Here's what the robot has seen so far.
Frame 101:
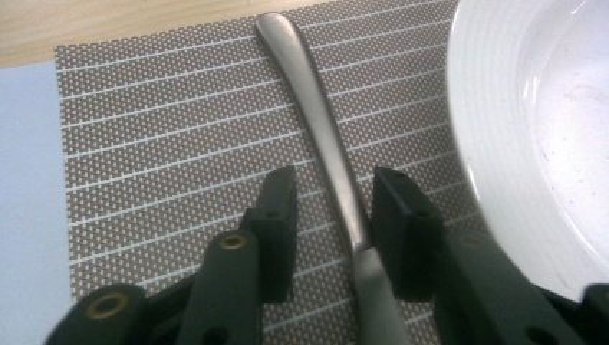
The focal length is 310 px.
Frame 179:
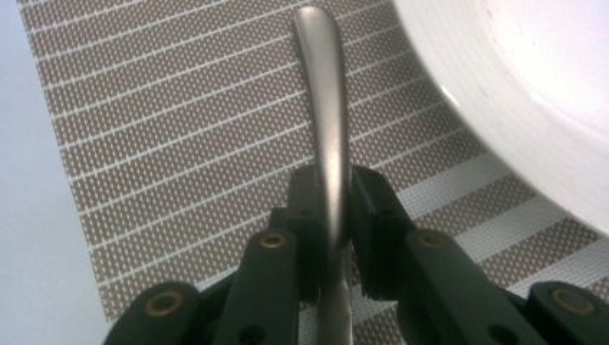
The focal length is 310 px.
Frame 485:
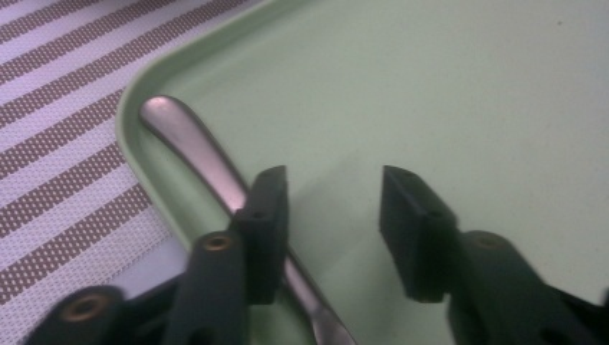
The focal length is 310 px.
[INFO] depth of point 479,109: 143 mm
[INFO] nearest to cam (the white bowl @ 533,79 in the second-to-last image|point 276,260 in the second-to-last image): point 276,260 in the second-to-last image
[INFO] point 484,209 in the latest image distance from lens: 126 mm
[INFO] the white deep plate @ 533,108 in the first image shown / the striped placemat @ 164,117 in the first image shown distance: 141 mm
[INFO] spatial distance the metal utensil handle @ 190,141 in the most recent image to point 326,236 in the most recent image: 67 mm
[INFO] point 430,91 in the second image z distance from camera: 123 mm
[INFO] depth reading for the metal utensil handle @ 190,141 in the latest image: 128 mm
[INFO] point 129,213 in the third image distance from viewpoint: 119 mm
